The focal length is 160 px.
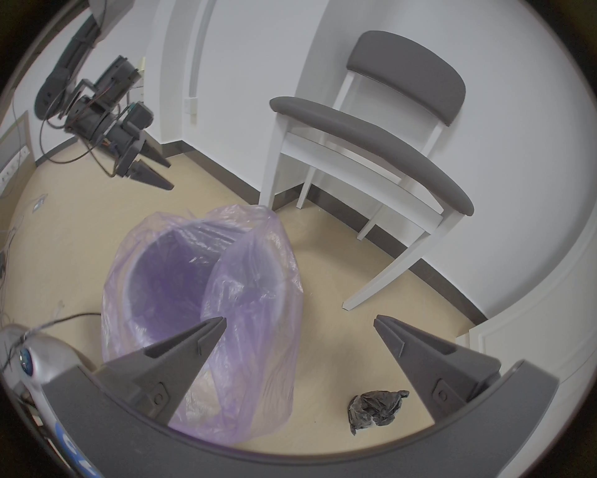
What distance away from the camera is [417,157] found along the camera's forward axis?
175 mm

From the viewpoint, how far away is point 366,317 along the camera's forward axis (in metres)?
0.485

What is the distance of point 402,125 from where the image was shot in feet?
1.467

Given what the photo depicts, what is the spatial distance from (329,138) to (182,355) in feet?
2.125

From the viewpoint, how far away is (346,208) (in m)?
0.755

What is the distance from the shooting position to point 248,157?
0.565m

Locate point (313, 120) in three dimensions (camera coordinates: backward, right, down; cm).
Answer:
(-19.3, 2.1, -16.6)

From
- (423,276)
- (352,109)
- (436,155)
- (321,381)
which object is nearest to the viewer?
(321,381)

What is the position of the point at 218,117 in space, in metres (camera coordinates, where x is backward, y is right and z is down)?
(-0.540, -0.338, -0.517)

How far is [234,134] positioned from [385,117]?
1.907 ft

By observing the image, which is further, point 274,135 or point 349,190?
point 349,190

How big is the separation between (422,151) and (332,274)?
542mm

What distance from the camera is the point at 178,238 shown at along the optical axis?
22.7cm

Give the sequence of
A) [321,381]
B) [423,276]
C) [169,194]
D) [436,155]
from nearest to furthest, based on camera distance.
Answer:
[321,381] → [436,155] → [169,194] → [423,276]

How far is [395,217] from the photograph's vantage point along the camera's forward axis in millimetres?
641

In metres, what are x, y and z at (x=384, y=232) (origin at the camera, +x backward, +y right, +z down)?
(-0.699, 0.406, -0.034)

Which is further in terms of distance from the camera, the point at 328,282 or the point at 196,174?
the point at 196,174

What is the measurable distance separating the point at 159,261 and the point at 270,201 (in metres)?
0.249

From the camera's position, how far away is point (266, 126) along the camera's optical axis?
1.504 ft

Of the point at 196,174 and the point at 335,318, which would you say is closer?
the point at 335,318

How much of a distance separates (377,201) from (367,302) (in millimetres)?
425

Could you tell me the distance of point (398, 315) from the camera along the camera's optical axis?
52.0 cm

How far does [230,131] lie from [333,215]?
2.019 ft
